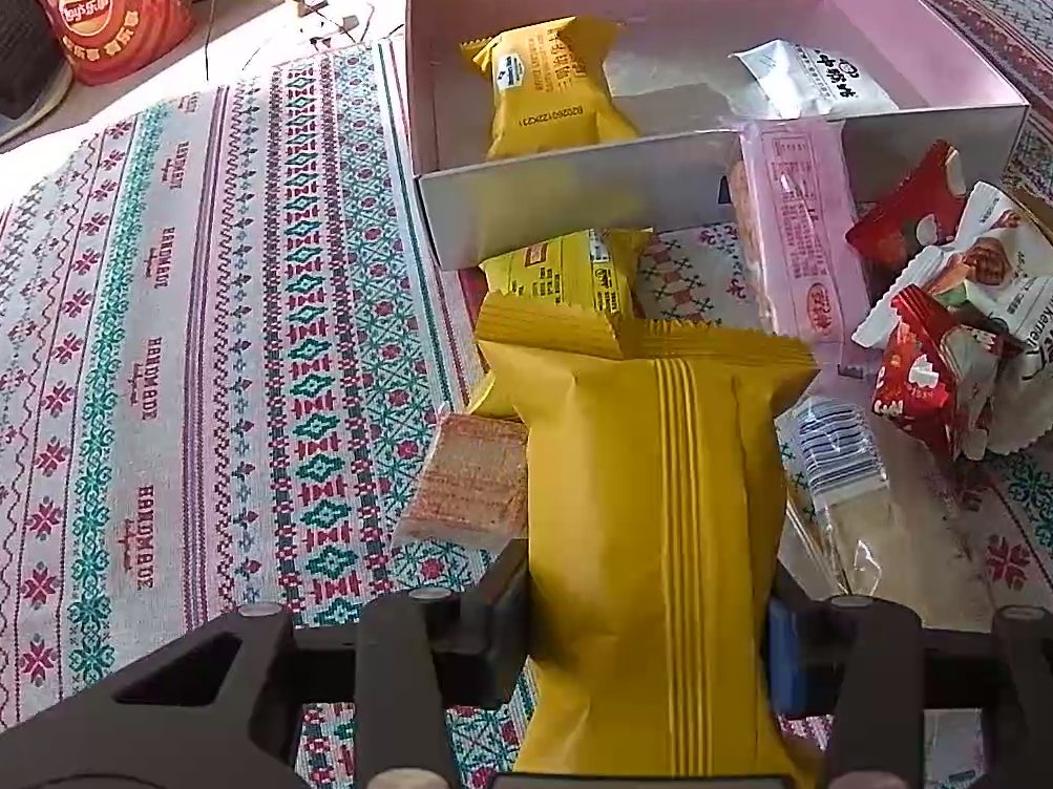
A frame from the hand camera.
For this photo, is the pink wafer packet at (796, 232) or the white packet at (817, 80) closer to the camera?
A. the pink wafer packet
B. the white packet
Answer: A
Is the pink box or the long yellow snack packet at (654, 526) the nearer one?
A. the long yellow snack packet
B. the pink box
Answer: A
Could a parallel gripper set to 0.5 inches close around the pink wafer packet at (796, 232)?
A. Yes
B. No
Answer: B
